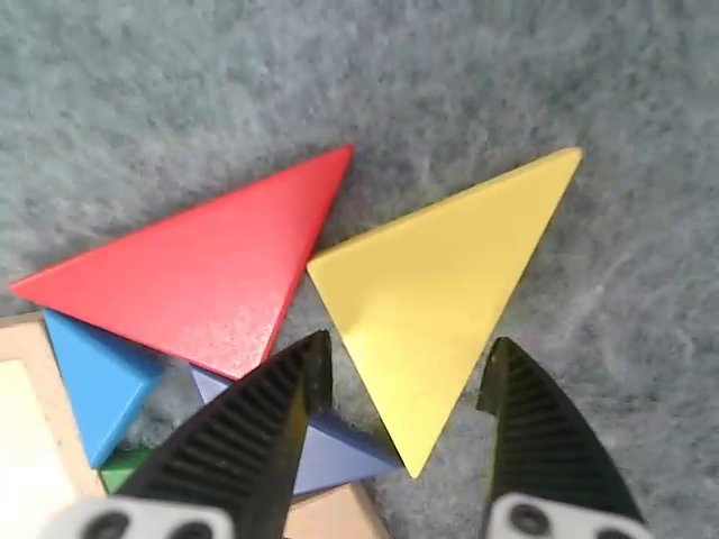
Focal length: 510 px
Q1. Could you check if point 677,45 is closer to the camera than 6 inches? Return JSON.
A1. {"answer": true}

Q2. Estimate how far from the lens the red triangle at 215,271 is. Give it in inches. Round it. Return JSON.
A2. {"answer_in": 5}

Q3. Give me the depth of point 598,258. Give it in inches. Round it. Return JSON.
A3. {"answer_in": 5}

Q4. How far are the red triangle at 215,271 and the yellow triangle at 438,292 from each other? Give it in inches. Round it. Return JSON.
A4. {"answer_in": 2}

